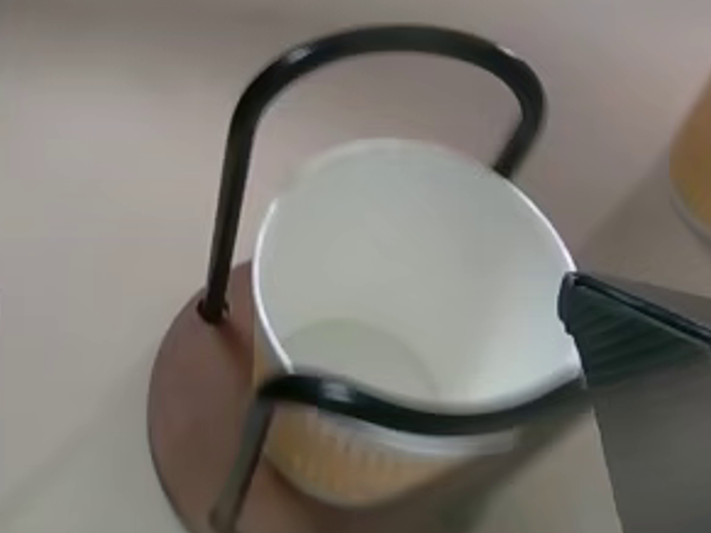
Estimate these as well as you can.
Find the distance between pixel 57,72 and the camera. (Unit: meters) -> 0.337
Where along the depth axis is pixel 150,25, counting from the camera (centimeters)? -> 35.6
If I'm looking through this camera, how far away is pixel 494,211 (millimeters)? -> 213
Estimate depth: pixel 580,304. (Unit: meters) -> 0.108
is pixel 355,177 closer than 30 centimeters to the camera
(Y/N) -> Y
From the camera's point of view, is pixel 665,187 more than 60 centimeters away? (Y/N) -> N
